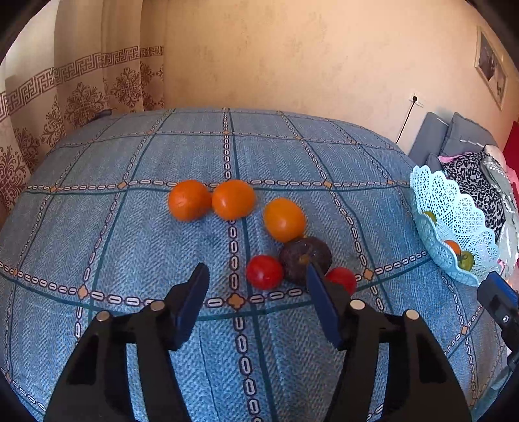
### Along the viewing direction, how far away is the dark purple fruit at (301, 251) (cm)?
roughly 14.6 centimetres

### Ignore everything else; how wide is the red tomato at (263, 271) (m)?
roughly 0.027 metres

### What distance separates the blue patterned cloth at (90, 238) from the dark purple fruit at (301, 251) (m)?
roughly 0.190 metres

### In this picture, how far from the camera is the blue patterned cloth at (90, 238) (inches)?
roughly 5.4 inches

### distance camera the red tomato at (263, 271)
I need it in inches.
roughly 5.3 inches

